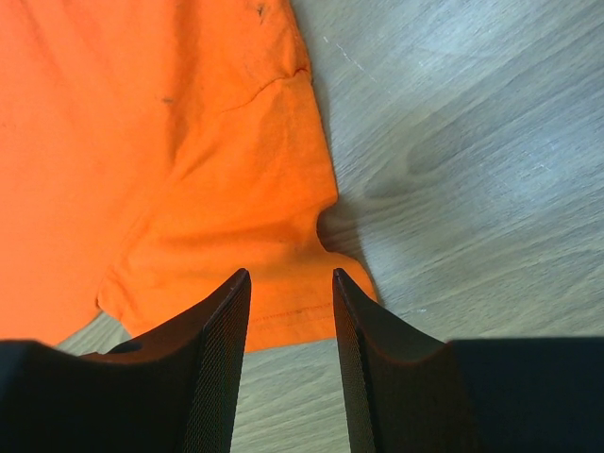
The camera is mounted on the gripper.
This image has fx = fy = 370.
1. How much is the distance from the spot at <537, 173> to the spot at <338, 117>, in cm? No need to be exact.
The Euclidean distance from the spot at <537, 173> to the spot at <338, 117> measures 9 cm.
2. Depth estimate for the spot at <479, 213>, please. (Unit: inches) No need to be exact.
Seen from the camera, the spot at <479, 213> lies at a depth of 7 in.
